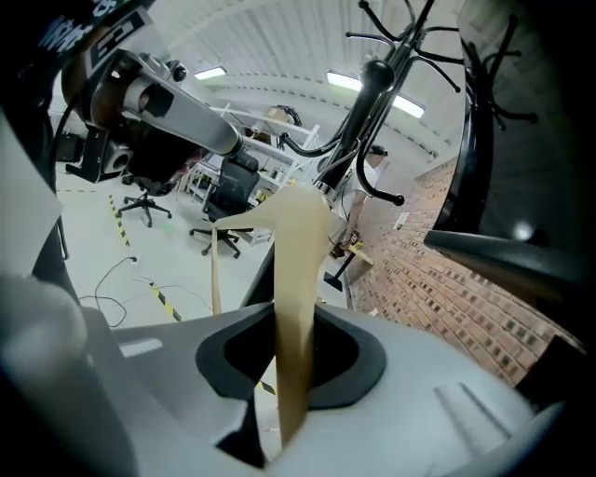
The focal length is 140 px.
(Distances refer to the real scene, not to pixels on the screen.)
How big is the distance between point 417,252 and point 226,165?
216.3cm

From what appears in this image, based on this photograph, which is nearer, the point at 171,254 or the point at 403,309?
the point at 403,309

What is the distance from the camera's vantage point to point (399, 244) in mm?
1416

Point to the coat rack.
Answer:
[372, 102]

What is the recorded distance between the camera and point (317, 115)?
2025 millimetres

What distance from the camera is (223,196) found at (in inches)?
55.30

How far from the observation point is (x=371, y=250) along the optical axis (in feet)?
6.968

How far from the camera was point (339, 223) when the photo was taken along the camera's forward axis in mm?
1112

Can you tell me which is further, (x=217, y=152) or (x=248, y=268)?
(x=248, y=268)

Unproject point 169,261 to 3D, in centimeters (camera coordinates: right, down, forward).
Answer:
(-105.0, 21.0, 93.8)

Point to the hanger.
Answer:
(298,279)

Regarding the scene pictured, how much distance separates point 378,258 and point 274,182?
173.9cm

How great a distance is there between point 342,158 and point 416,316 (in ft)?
3.588

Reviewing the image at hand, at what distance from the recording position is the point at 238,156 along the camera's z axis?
57.32 inches

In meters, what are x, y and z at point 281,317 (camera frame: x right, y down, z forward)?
(-0.010, 0.057, 0.091)

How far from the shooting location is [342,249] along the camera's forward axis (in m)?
1.216

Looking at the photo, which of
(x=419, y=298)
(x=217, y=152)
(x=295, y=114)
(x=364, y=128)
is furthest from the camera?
(x=295, y=114)

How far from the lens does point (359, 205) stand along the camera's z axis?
105.7cm

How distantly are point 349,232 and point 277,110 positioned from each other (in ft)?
6.617
